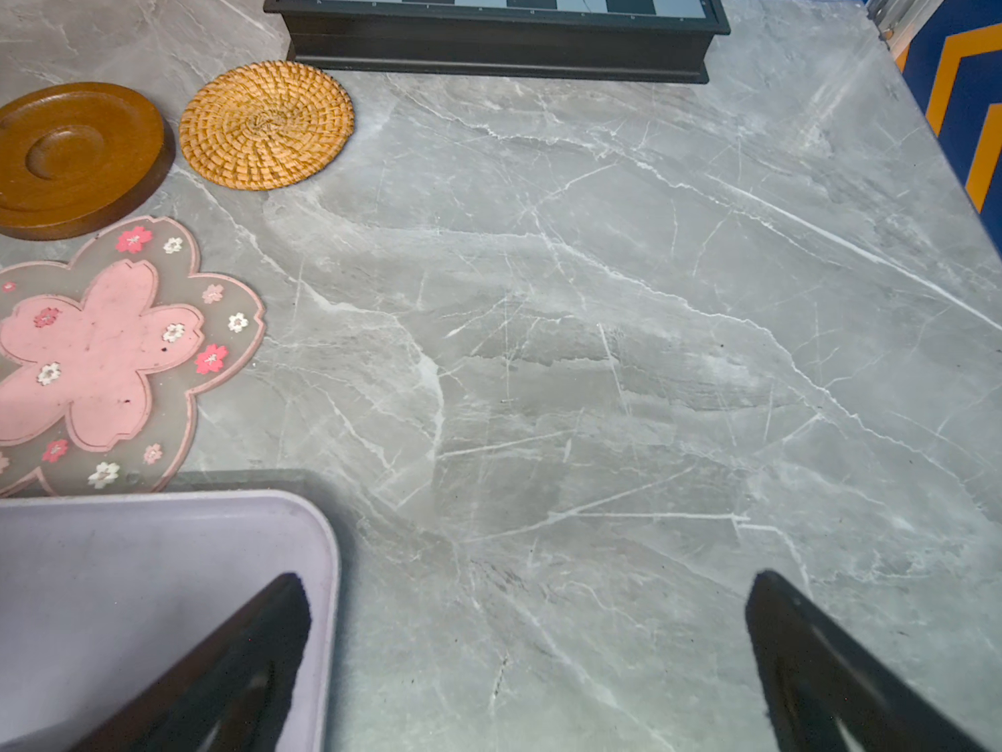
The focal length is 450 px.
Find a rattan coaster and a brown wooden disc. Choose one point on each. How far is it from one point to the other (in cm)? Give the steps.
Rattan coaster: pixel (268, 122), depth ≈ 29.8 cm
Brown wooden disc: pixel (67, 159), depth ≈ 27.5 cm
Offset in the image plane ≈ 11.4 cm
Depth offset = 29.8 − 27.5 = 2.3 cm
Distance = √(offset in the image plane² + depth offset²) = √(11.4² + 2.3²) = 11.6 cm
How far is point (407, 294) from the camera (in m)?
0.258
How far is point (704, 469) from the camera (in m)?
0.231
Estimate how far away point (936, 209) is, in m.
0.316
